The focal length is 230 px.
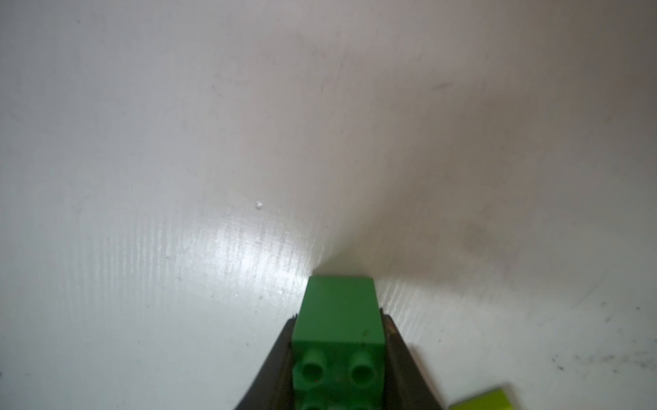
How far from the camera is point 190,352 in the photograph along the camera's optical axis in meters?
0.132

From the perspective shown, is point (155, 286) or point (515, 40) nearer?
point (515, 40)

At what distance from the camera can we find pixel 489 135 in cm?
10.8

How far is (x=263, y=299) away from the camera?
126 mm

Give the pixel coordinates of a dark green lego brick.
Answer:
(338,316)

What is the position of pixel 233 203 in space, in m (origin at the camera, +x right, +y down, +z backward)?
(-0.048, 0.001, -0.113)

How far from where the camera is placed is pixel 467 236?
4.71 inches

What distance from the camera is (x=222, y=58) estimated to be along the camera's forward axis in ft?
0.325

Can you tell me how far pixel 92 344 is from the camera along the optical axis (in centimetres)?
13.0

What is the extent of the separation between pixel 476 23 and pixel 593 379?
197mm

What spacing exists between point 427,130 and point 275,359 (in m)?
0.106

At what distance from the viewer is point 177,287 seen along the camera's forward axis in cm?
12.3

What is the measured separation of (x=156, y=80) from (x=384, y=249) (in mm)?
129

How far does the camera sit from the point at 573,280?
123mm

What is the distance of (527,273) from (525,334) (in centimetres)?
3.6

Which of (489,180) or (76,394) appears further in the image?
(76,394)

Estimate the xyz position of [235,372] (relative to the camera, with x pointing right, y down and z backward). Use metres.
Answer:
(-0.057, 0.094, -0.135)
